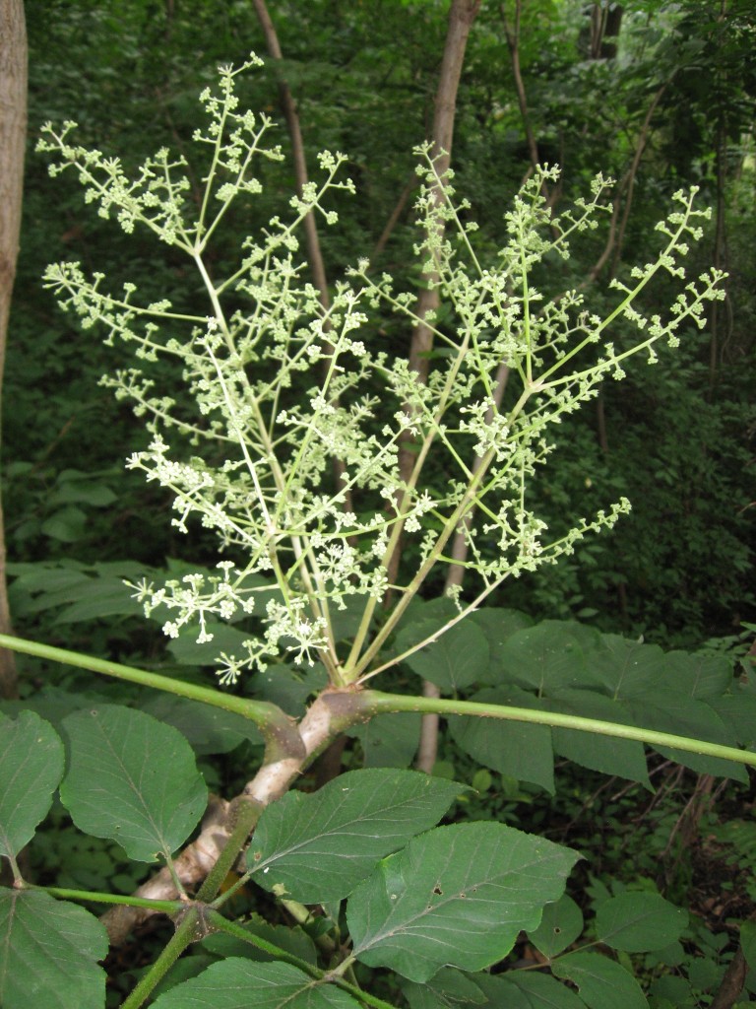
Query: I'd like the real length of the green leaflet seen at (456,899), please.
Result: 10 cm
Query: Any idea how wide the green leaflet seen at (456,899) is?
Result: 6 cm
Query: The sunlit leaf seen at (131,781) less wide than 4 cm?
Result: No
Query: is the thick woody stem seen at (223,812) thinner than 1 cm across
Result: No
